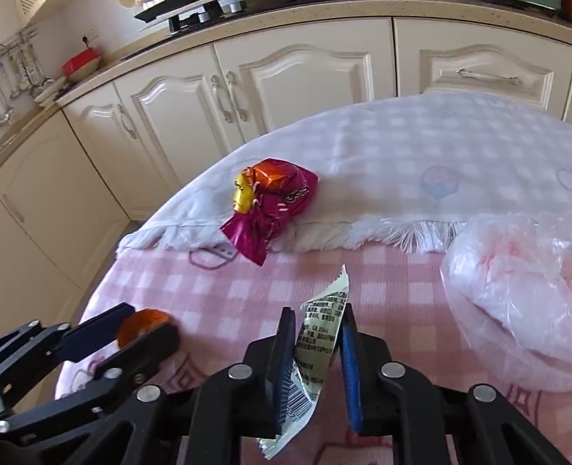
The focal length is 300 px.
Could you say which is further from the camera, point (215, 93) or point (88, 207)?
point (88, 207)

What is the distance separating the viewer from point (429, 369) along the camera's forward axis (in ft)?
0.359

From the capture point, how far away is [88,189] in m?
1.112

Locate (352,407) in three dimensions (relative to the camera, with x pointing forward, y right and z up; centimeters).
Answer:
(7.0, 1.7, -4.7)

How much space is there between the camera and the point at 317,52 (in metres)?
0.552

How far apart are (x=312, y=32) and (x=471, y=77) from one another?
0.341m

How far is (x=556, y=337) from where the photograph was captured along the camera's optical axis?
75 millimetres

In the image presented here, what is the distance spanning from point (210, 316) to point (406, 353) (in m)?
0.102

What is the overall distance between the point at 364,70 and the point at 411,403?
636 millimetres

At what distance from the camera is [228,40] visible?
1.900 ft

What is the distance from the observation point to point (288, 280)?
160mm

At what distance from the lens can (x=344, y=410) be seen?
0.109m

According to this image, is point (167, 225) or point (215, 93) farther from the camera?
point (215, 93)

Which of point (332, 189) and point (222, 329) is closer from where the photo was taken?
point (222, 329)

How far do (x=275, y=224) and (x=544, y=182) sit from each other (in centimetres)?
19.7

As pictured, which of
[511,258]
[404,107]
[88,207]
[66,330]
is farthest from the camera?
[88,207]

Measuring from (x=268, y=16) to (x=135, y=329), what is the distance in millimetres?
619

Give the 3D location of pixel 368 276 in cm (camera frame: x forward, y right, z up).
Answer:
(15.0, 4.2, -2.3)

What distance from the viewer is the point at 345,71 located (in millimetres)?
568

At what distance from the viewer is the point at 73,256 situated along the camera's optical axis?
105.6cm

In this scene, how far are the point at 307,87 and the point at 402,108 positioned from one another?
0.428m

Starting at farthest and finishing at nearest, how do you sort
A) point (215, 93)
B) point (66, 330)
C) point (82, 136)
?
point (82, 136)
point (215, 93)
point (66, 330)

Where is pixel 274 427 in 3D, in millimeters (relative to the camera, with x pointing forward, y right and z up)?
(64, -4, -49)
